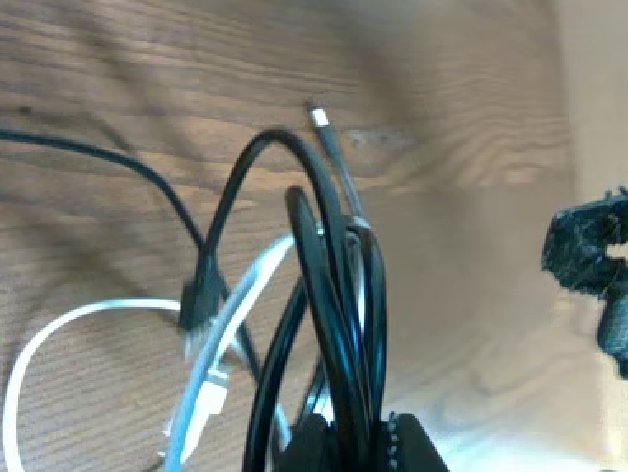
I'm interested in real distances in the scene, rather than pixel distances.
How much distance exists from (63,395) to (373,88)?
31.3 cm

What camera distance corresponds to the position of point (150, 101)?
0.29 m

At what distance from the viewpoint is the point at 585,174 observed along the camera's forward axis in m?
0.81

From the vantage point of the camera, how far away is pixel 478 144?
0.57 meters

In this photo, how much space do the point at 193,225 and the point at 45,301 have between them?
0.279 feet

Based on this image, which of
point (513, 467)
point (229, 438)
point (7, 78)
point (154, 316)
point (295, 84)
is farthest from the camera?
point (513, 467)

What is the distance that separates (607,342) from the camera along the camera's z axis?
9.9 cm

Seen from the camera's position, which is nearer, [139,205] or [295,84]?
[139,205]

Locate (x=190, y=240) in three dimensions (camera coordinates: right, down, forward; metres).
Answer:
(-0.066, 0.002, 0.298)

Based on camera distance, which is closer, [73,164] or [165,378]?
[73,164]

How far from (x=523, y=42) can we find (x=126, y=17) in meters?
0.57

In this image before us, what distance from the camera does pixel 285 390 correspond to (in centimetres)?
33.6

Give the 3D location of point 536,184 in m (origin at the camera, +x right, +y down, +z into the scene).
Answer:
(0.293, -0.068, 0.683)

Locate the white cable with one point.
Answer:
[17, 375]

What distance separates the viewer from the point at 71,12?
26.4 cm

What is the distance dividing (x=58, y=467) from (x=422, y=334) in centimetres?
30.1

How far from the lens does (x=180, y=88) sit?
303 millimetres

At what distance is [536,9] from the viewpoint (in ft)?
2.43
